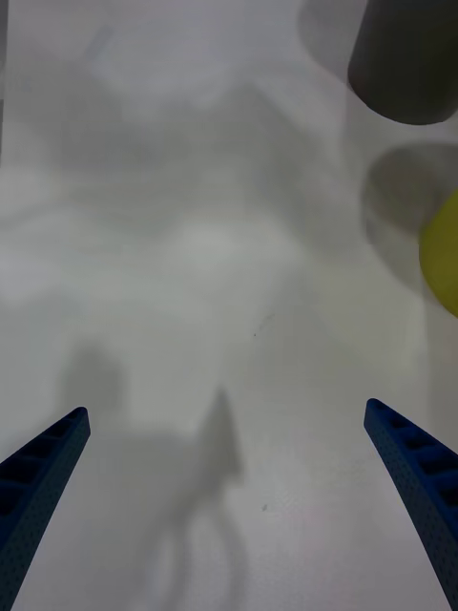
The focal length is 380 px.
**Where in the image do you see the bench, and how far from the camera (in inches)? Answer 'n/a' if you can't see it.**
[192, 240], 14.7 in

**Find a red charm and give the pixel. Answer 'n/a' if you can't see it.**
n/a

